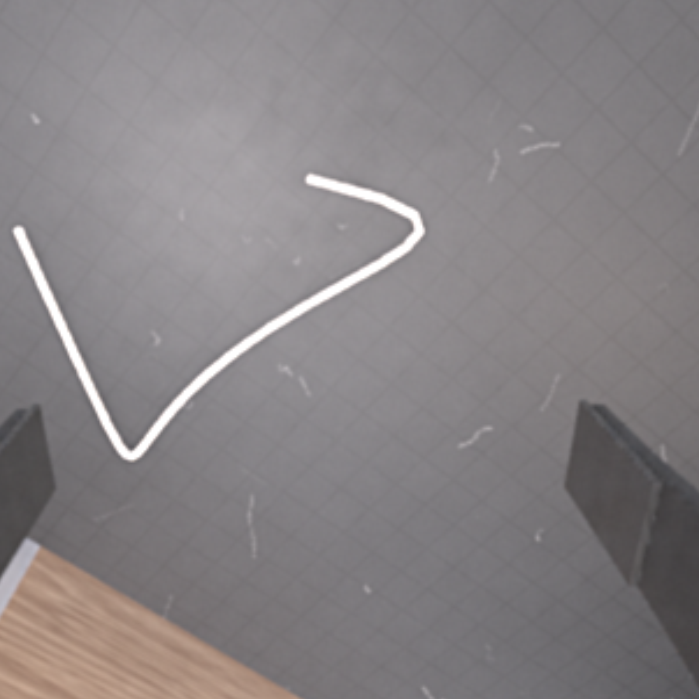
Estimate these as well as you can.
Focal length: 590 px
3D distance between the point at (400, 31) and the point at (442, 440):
19.1 cm
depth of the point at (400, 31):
23.1 cm
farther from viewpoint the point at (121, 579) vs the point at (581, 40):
the point at (121, 579)
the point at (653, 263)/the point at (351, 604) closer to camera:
the point at (653, 263)
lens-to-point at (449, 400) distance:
30.2 cm
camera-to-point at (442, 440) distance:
31.2 cm
